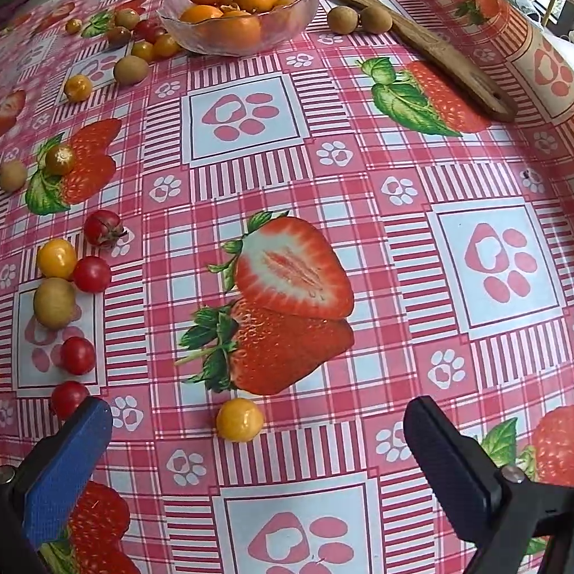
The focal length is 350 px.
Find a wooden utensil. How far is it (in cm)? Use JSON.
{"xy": [442, 54], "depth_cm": 17.8}
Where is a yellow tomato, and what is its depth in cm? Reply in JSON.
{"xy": [238, 421], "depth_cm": 13.5}
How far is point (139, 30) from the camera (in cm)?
23.5
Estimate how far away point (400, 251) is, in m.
0.158
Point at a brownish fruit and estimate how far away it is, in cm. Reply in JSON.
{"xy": [342, 18], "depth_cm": 19.0}
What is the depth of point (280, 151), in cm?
18.2
